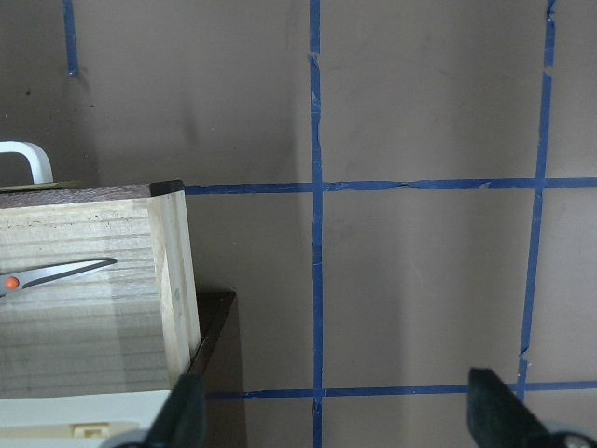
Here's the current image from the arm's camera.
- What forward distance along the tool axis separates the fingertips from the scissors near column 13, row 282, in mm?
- Roughly 185 millimeters.
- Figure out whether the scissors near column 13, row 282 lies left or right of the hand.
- The scissors near column 13, row 282? left.
